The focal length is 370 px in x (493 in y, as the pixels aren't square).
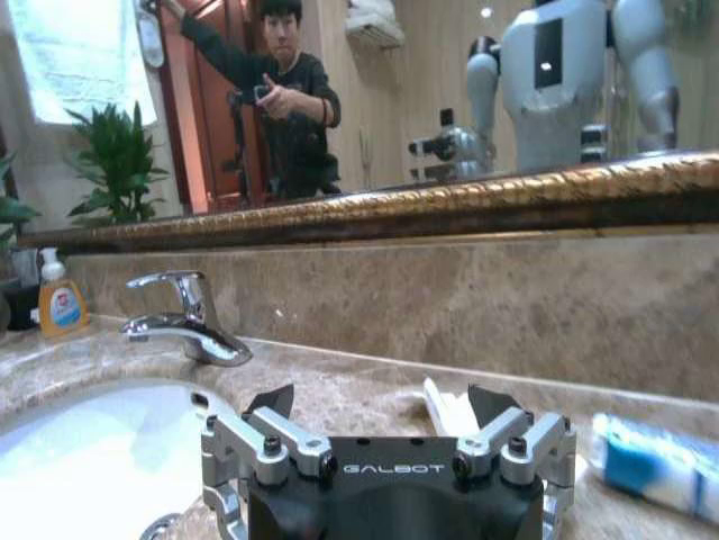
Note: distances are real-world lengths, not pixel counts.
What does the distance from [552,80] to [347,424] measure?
1012 mm

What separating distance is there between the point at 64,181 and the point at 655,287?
1.688 m

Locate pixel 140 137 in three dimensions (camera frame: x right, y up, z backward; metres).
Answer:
(-0.717, 0.338, -1.172)

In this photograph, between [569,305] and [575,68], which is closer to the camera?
[569,305]

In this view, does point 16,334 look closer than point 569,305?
No

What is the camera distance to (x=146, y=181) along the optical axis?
1143 millimetres

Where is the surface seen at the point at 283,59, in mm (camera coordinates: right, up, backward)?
(-358, 744, -1653)

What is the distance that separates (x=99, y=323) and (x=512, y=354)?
993 millimetres

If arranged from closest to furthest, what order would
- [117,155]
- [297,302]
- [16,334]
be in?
[297,302] → [16,334] → [117,155]

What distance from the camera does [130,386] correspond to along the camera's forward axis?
64.7 cm

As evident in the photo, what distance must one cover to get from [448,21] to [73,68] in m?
2.358

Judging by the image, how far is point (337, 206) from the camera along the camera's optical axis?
506mm

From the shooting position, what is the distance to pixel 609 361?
380 mm

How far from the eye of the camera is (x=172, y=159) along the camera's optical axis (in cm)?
165.3

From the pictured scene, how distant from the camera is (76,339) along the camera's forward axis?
84.0cm

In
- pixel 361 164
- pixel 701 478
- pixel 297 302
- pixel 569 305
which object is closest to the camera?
pixel 701 478

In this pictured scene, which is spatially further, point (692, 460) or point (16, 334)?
point (16, 334)

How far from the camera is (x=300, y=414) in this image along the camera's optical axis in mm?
435

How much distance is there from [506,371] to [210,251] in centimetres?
54.1

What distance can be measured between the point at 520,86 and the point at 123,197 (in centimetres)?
127.9

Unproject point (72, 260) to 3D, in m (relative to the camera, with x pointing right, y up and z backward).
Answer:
(-0.804, 0.035, -1.003)

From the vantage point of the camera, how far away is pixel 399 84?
293.0cm

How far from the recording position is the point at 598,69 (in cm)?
101.8
